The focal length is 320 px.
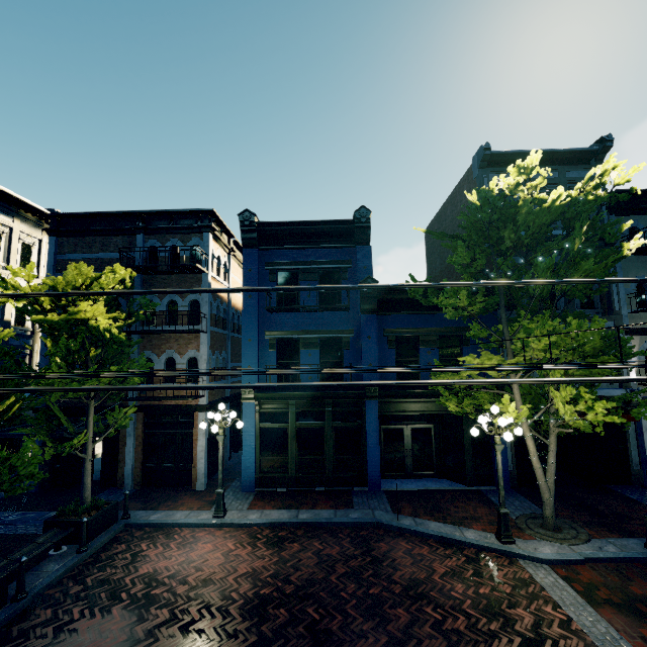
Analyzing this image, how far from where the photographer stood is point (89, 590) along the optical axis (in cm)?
757

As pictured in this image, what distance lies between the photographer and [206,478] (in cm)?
1348

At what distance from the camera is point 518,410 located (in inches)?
366

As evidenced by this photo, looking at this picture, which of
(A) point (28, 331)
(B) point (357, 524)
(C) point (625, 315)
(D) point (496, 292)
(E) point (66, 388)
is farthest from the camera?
(A) point (28, 331)

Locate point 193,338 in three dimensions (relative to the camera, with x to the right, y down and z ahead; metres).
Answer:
(-5.64, 0.64, 14.04)

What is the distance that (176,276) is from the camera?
14.4 m

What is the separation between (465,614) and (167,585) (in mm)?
6724

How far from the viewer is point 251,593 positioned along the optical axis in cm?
737

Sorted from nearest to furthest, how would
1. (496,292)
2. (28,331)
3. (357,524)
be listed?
(357,524)
(496,292)
(28,331)

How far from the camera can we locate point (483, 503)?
1145 cm

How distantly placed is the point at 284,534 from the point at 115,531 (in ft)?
17.3

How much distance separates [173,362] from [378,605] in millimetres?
11404

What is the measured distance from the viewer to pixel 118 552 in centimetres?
910

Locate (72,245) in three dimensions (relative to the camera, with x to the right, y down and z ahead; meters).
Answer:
(-11.40, -3.56, 14.68)

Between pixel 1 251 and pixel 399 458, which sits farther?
pixel 1 251

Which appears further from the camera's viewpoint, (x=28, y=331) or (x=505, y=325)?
(x=28, y=331)

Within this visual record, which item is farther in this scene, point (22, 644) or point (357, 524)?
point (357, 524)

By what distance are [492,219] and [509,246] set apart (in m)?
1.10

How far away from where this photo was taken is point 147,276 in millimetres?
14422

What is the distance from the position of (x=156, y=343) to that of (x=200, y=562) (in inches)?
344

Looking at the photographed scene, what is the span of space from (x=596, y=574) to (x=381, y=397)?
24.5 ft

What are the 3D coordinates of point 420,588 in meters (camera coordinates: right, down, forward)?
(2.22, 6.09, 7.43)

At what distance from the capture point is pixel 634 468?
42.3ft
